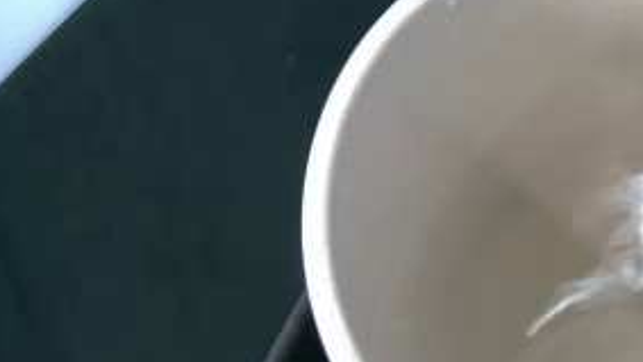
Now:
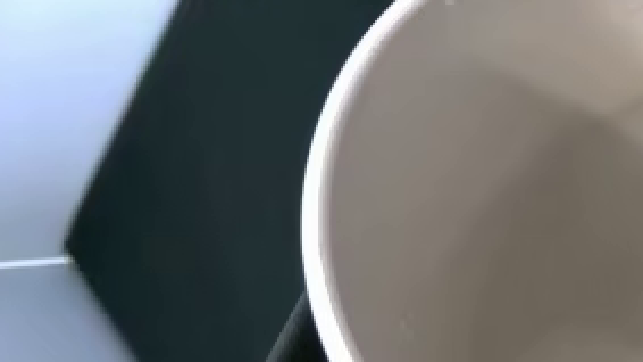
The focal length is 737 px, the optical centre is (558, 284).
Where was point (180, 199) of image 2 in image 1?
[16, 221]
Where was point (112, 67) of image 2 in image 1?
out of view
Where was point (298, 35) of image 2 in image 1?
[202, 72]
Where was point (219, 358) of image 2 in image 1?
out of view
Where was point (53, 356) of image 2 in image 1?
out of view
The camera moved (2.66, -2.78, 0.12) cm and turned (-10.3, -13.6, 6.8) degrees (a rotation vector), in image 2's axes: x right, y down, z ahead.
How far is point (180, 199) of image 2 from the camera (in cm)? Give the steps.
Match in image 1: (16, 221)
Lens distortion: too large to triangulate
Depth ≈ 41.8 cm
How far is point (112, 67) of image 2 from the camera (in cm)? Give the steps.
Match in image 1: out of view, so can't triangulate
Depth ≈ 41.4 cm
